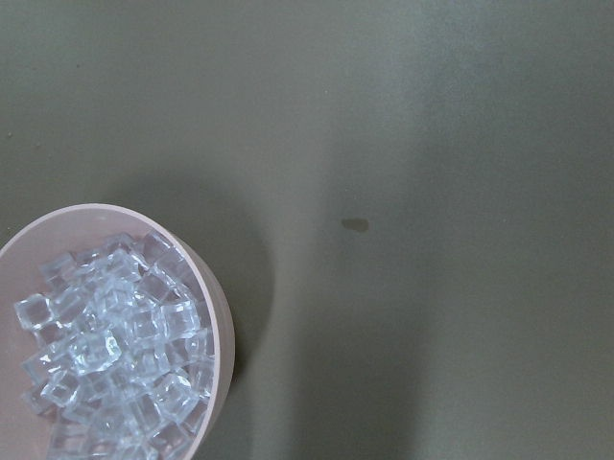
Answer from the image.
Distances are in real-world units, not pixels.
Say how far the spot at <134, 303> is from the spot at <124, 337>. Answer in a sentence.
From the spot at <134, 303> to the spot at <124, 337> it is 2.5 centimeters.
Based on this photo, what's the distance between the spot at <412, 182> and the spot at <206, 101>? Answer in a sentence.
A straight line from the spot at <412, 182> to the spot at <206, 101> would be 19.7 centimeters long.
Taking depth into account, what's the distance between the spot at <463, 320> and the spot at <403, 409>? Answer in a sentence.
The straight-line distance between the spot at <463, 320> and the spot at <403, 409> is 7.8 centimeters.
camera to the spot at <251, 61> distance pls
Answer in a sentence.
The spot at <251, 61> lies at roughly 39.3 centimeters from the camera.
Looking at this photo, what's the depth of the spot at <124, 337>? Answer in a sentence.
The image puts the spot at <124, 337> at a depth of 31.6 centimeters.
